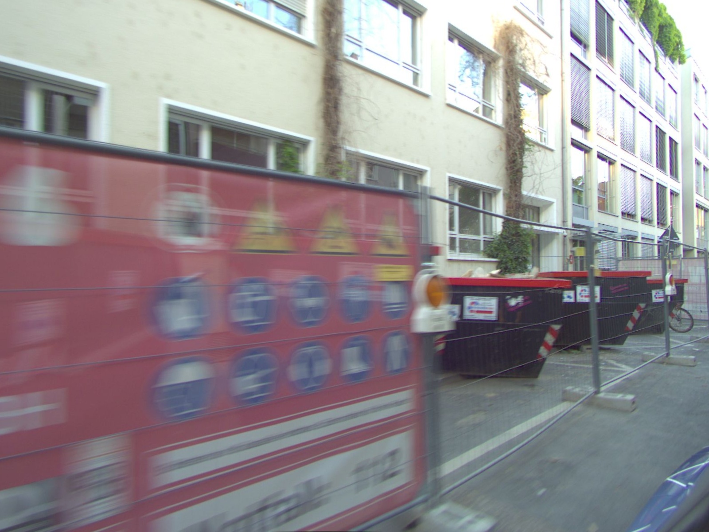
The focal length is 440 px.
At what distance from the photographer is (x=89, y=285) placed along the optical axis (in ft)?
4.95

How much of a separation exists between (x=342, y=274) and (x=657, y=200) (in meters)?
28.4

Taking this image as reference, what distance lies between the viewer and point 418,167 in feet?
35.5

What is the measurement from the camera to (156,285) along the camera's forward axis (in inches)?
63.5

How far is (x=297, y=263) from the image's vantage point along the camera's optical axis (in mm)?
2054

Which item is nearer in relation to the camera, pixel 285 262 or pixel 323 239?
pixel 285 262

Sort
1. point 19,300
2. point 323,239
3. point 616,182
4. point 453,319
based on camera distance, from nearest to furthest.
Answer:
1. point 19,300
2. point 323,239
3. point 453,319
4. point 616,182

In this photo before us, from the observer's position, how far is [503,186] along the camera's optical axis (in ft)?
44.0

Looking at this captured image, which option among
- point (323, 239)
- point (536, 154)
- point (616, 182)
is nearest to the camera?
point (323, 239)

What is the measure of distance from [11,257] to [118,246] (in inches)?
12.8

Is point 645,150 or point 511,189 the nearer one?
point 511,189

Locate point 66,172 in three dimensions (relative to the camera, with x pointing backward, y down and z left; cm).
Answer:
(-149, -32, 101)

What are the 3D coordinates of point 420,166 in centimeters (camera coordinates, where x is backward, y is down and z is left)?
(-1083, -232, -161)

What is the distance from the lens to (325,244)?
227cm

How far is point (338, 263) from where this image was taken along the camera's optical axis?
2.27 m

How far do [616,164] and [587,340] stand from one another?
14.8 meters

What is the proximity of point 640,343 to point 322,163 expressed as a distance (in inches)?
308

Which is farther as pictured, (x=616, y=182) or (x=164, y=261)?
(x=616, y=182)

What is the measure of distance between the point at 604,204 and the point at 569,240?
15.6 ft

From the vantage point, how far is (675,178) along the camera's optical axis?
1089 inches

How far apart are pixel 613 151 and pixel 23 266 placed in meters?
22.8

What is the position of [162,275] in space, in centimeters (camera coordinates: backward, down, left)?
(-170, 4, 76)

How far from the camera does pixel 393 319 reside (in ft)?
32.7
